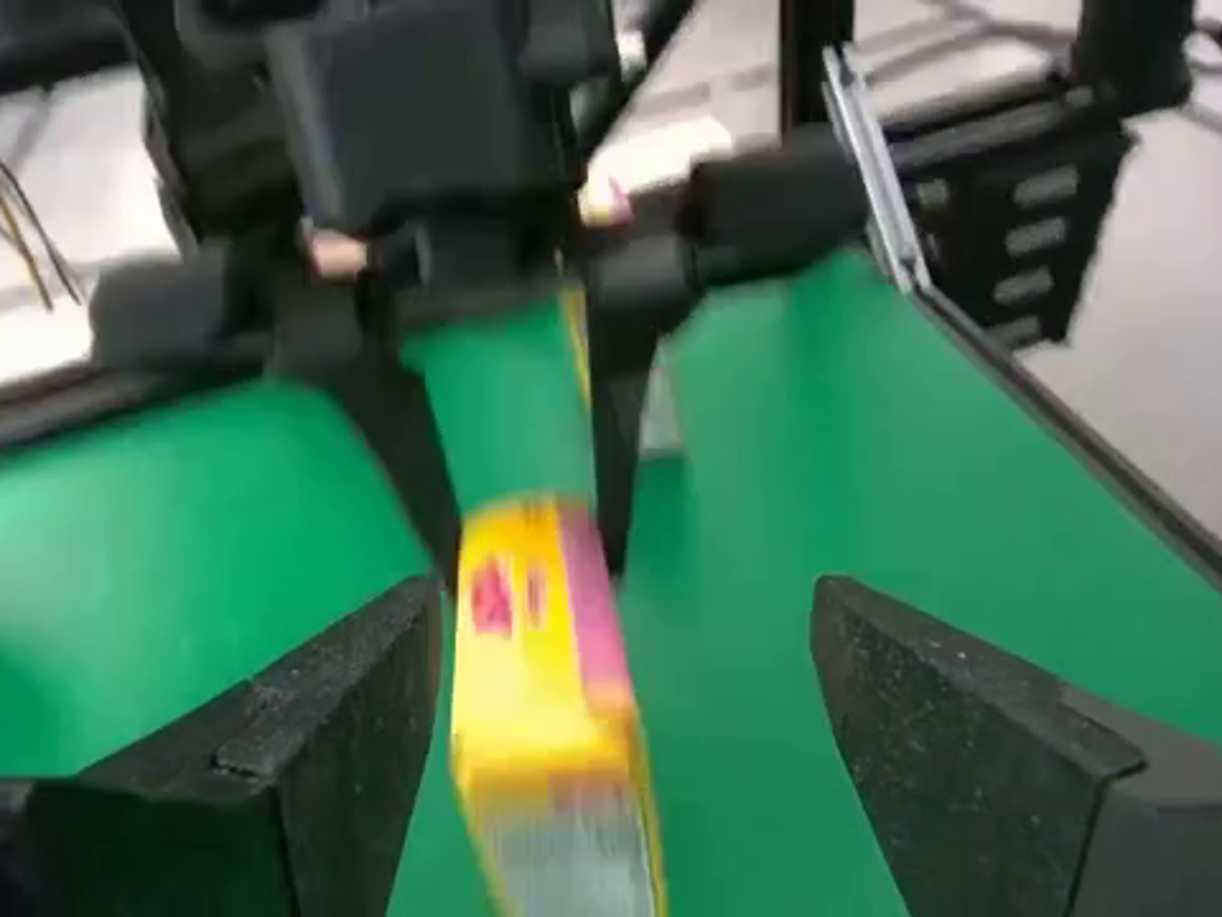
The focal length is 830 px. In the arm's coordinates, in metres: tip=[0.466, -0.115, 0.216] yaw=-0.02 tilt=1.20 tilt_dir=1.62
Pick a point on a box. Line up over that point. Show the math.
Box: pixel (546, 668)
Where the gripper would land: below the image
Gap right in the image ≈ -0.024 m
Gap up in the image ≈ 0.036 m
Image right, in the arm's axes = (cos(yaw), sin(yaw)) = (cos(-0.02), sin(-0.02)) = (1.000, -0.020)
Image up, in the arm's axes = (-sin(yaw), cos(yaw)) = (0.020, 1.000)
Move = gap right * image right + gap up * image up = -0.024 * (1.000, -0.020) + 0.036 * (0.020, 1.000) = (-0.023, 0.036) m
Target = tip + move = (0.466, -0.115) + (-0.023, 0.036) = (0.443, -0.079) m
Length of the move = sqrt((-0.023)^2 + 0.036^2) = 0.043 m
Lined up before moving (within 0.02 m)? 0.043 >= 0.02, so no
